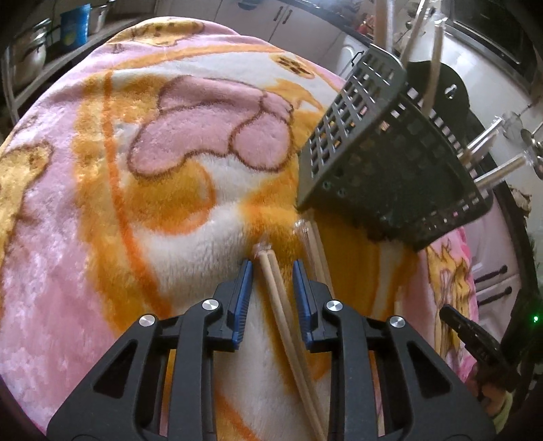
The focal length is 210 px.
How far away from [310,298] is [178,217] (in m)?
0.085

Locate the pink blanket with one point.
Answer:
(85,237)

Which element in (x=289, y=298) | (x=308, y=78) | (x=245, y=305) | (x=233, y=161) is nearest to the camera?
(x=245, y=305)

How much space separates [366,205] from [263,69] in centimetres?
24.8

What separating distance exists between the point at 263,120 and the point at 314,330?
0.601 feet

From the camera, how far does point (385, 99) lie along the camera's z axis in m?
0.083

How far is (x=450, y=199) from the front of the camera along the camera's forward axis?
12.8 cm

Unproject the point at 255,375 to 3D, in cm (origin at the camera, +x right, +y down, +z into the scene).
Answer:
(-0.9, 8.6, 8.9)

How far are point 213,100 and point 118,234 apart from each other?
149 millimetres

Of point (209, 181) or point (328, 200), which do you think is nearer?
point (209, 181)

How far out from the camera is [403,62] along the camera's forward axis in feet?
0.341

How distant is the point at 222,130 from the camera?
0.161 metres

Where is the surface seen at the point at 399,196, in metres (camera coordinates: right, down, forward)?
(0.099, -0.016, 0.140)

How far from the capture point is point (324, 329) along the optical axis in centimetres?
6.8

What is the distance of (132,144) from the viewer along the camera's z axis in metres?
0.120

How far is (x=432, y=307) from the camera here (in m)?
0.178

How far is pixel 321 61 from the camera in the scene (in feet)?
3.915

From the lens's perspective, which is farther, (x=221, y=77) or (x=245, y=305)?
(x=221, y=77)
